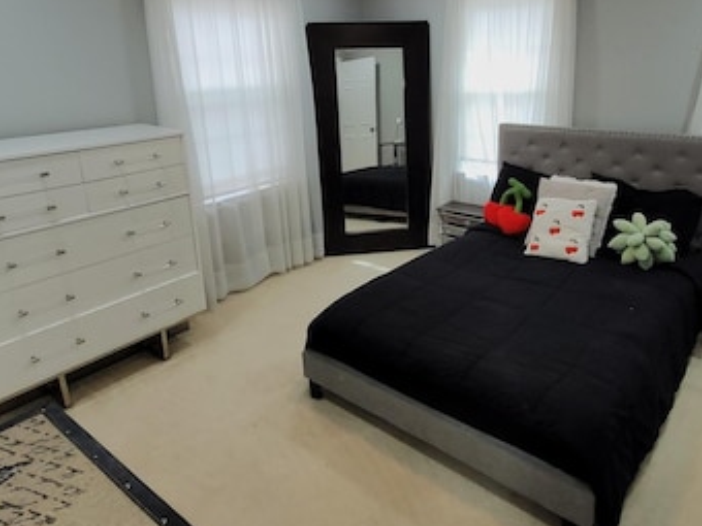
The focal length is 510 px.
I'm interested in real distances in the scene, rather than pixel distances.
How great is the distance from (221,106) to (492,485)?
2.83 metres

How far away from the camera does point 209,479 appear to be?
227cm

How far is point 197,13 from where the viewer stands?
320cm

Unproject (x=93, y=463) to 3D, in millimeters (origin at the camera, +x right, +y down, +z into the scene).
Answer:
(-542, 418, 1201)

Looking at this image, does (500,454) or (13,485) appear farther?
(500,454)

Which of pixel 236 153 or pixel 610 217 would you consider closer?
pixel 610 217

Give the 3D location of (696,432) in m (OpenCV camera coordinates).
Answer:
(1.55, 0.74, 2.22)

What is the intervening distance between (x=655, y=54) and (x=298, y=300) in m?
2.88

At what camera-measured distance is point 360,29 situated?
153 inches

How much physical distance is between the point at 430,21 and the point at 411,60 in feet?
1.16

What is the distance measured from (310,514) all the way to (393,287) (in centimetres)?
105

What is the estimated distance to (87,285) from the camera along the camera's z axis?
8.82 feet

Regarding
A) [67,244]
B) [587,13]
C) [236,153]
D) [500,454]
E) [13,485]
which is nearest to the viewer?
[13,485]

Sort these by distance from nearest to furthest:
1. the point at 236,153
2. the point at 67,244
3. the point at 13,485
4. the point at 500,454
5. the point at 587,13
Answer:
the point at 13,485 → the point at 500,454 → the point at 67,244 → the point at 587,13 → the point at 236,153

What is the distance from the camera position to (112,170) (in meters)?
2.62

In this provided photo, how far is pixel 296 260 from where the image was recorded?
4.29 metres

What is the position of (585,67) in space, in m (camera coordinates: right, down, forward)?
(1.62, -1.36, 3.24)

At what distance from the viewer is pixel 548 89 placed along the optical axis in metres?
3.39

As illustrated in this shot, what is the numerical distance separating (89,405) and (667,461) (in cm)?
271

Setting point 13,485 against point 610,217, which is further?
point 610,217

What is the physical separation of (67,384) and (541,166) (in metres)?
3.13

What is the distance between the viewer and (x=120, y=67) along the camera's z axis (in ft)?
9.84

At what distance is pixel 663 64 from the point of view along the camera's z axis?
9.53ft
